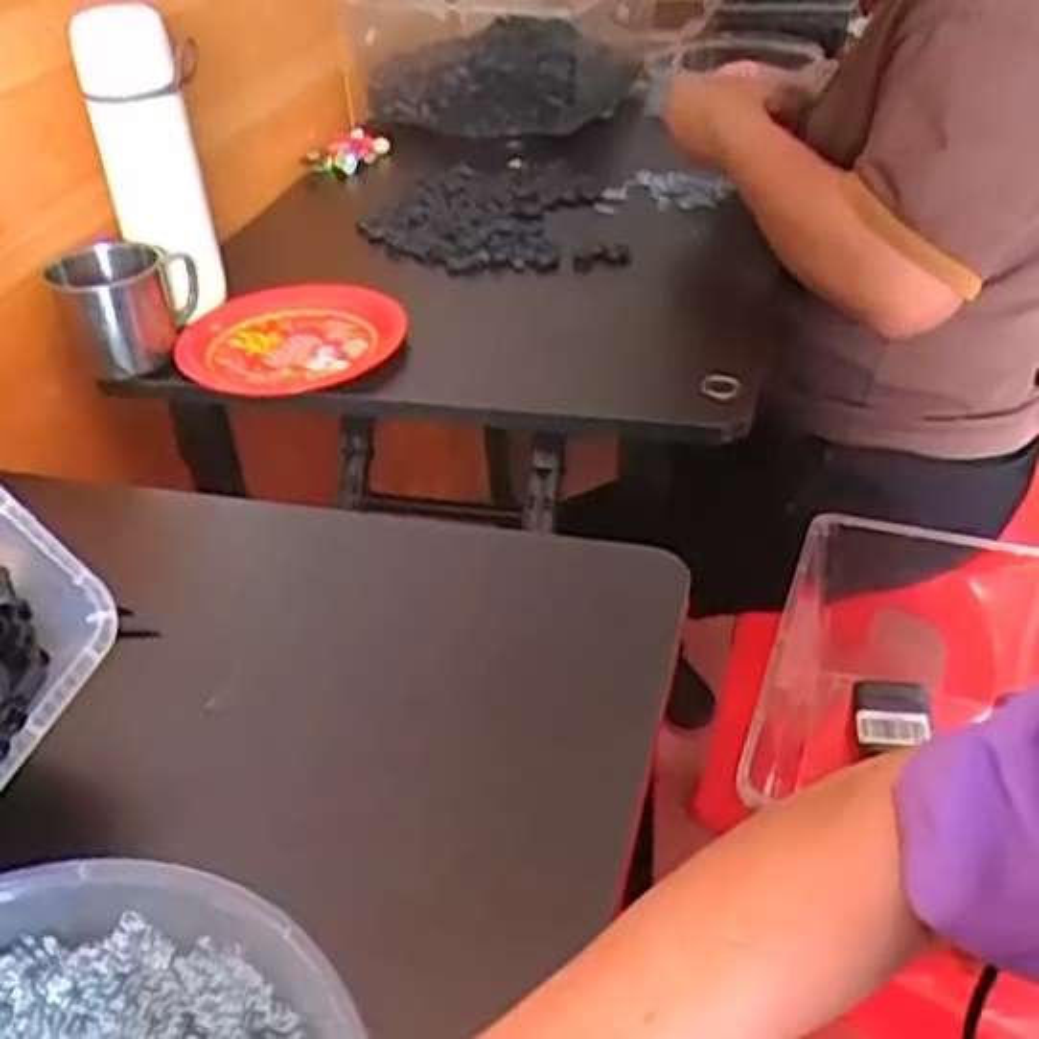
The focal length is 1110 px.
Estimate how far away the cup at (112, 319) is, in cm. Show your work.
Opposite edges: (44, 277), (198, 278)
Real span ≈ 11.6 cm
Span in pixels = sqrt((198 - 44)^2 + (278 - 277)^2) = 154 px
Depth = focal length * real span / span in pixels = 1110 * 11.6 / 154 = 83.6 cm
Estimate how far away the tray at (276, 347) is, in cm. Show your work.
Opposite edges: (173, 358), (409, 324)
Real span ≈ 18.3 cm
Span in pixels = sqrt((409 - 173)^2 + (358 - 324)^2) = 238 px
Depth = focal length * real span / span in pixels = 1110 * 18.3 / 238 = 85.3 cm
